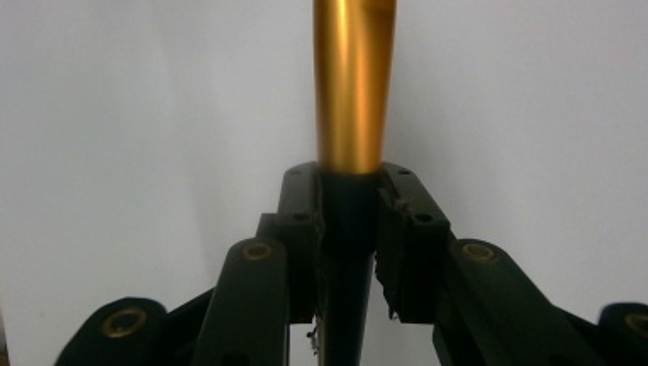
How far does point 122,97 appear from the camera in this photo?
7.98 inches

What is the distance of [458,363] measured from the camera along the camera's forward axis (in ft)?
0.215

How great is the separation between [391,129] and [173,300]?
15.6 cm

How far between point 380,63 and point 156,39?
0.176 meters

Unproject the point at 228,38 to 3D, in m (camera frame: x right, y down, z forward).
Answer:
(-0.057, -0.085, 0.213)

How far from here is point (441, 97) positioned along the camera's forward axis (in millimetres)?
226

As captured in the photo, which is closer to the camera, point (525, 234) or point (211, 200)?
point (211, 200)

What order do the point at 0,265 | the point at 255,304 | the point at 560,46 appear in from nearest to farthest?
1. the point at 255,304
2. the point at 0,265
3. the point at 560,46

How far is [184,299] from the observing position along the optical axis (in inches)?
7.77

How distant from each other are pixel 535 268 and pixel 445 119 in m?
0.104

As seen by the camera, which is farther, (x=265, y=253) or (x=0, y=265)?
(x=0, y=265)

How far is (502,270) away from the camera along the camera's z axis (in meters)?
0.068

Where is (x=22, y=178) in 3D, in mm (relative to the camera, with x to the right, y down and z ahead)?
(-164, -2, 193)

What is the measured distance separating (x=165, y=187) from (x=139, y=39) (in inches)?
3.44

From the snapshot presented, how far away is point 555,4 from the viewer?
9.55 inches

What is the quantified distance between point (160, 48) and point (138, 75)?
2.0cm

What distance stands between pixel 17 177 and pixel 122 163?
56 mm

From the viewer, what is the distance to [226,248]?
203 millimetres

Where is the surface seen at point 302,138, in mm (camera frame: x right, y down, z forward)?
(-12, -26, 213)

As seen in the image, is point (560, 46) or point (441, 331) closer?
point (441, 331)

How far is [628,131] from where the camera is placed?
0.788 feet

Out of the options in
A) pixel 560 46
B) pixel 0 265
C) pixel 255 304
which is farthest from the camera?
pixel 560 46

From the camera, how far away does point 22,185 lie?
0.631ft
